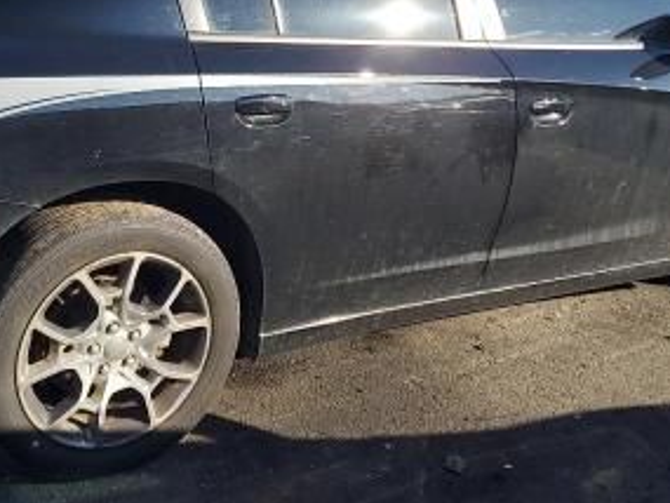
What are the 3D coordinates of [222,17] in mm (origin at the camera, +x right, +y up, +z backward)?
(-319, 663, -3380)

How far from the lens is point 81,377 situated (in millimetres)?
3280

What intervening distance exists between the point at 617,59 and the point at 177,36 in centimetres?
160

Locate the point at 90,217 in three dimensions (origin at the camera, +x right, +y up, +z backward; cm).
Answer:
(-64, 9, -313)

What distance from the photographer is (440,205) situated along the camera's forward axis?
3.73 metres

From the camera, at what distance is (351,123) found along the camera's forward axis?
11.4 feet

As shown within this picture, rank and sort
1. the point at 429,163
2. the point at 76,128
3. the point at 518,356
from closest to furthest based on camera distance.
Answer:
1. the point at 76,128
2. the point at 429,163
3. the point at 518,356

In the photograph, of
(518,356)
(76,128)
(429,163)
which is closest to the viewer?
(76,128)

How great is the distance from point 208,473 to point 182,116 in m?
1.02

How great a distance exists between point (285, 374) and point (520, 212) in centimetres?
94

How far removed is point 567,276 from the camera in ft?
13.8

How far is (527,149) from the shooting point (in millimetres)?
3866

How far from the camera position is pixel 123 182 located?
317cm

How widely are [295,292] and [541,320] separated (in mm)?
1420

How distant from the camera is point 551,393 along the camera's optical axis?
13.5 ft

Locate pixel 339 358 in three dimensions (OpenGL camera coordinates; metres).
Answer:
(0.01, -0.37, -4.21)

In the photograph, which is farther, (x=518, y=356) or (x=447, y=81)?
(x=518, y=356)

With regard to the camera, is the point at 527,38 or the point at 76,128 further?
the point at 527,38

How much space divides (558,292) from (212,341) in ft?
4.51

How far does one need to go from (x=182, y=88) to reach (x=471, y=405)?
146 centimetres

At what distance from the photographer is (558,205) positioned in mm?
4024

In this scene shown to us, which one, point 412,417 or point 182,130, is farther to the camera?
point 412,417

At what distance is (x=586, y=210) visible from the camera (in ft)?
13.5
